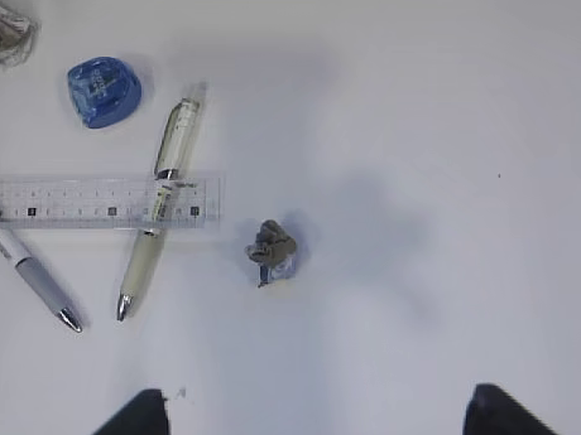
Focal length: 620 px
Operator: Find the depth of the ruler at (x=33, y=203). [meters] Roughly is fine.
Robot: 0.38 m
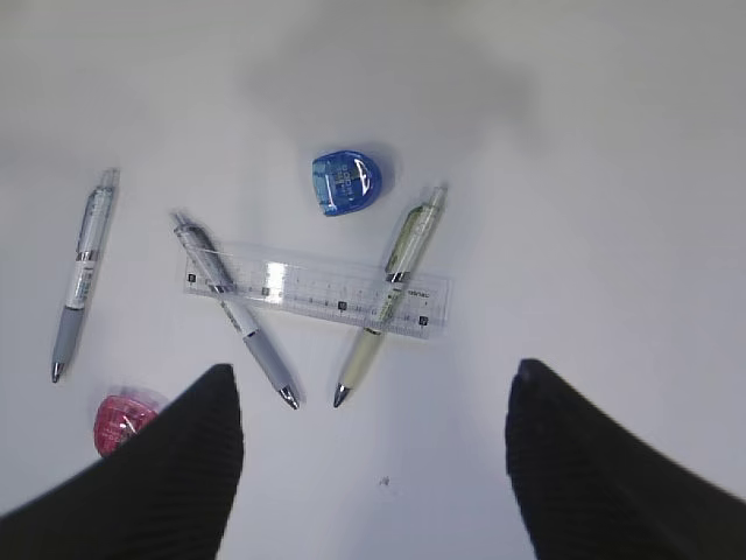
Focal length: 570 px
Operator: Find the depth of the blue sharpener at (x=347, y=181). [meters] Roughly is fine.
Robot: 0.34 m
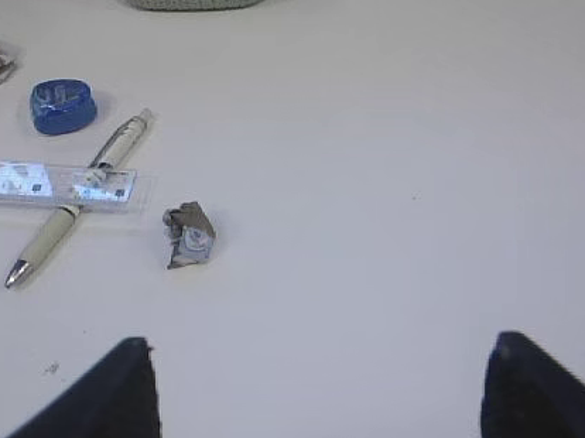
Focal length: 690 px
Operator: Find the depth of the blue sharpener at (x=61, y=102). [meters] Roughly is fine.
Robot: 0.45 m
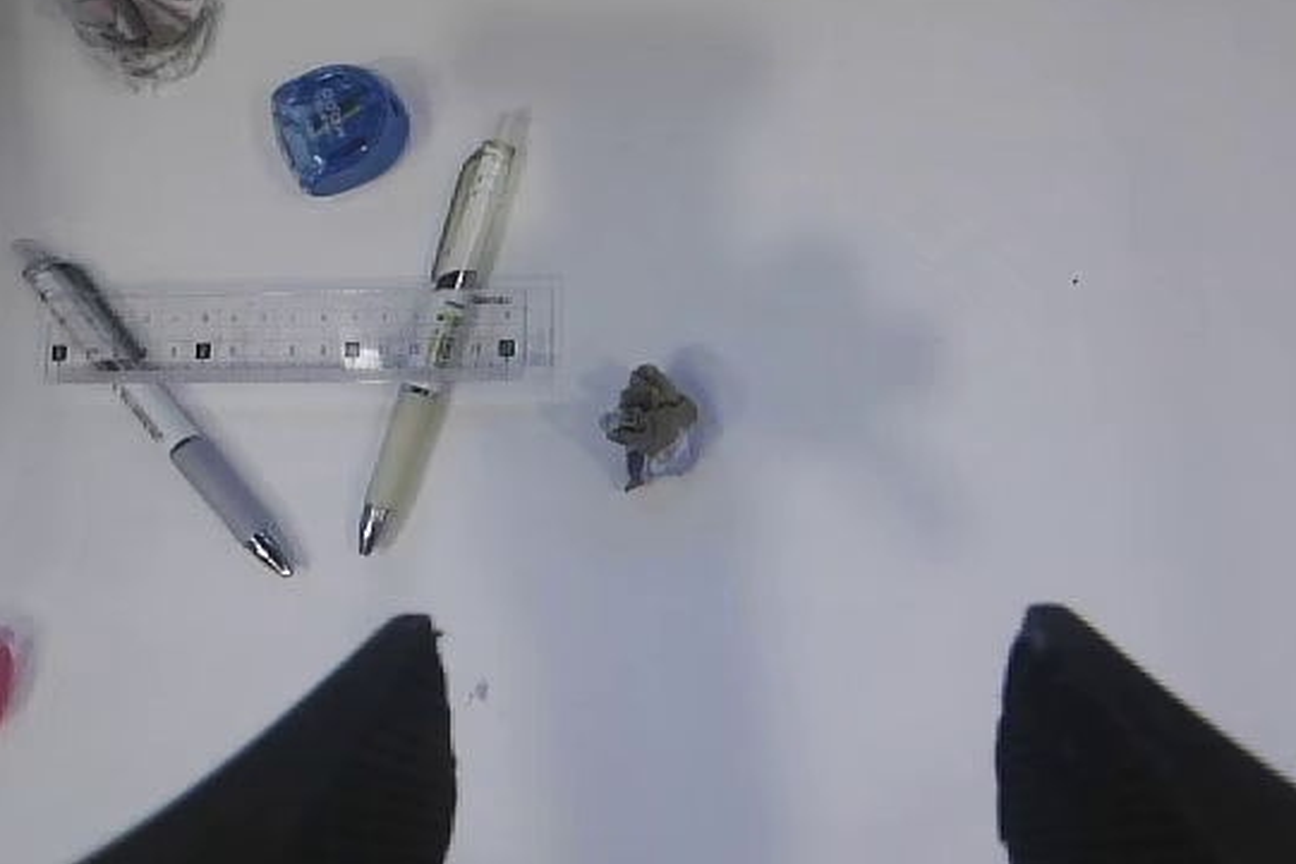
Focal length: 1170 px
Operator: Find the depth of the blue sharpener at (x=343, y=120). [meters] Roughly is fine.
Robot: 0.38 m
